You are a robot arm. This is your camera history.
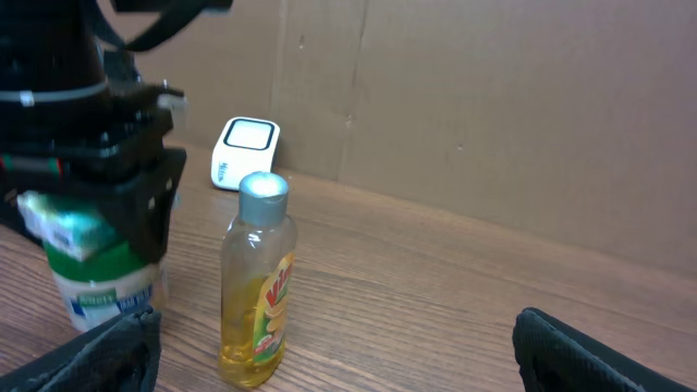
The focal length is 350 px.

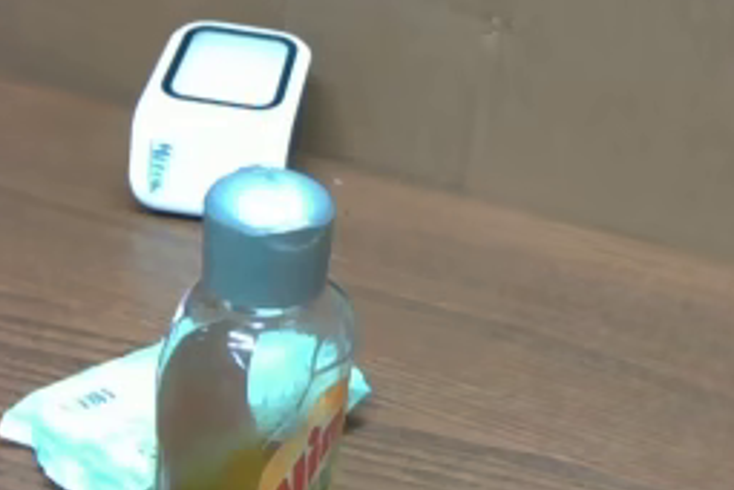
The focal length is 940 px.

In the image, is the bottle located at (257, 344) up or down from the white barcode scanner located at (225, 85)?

Down

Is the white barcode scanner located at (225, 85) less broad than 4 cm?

No

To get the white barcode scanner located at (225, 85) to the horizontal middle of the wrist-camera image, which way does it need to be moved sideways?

Right

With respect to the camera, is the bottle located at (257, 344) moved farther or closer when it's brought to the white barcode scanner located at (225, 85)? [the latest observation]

Farther

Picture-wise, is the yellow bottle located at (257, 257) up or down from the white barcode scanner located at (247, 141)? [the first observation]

Down

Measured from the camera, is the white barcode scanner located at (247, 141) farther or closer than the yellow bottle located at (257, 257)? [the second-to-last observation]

Farther

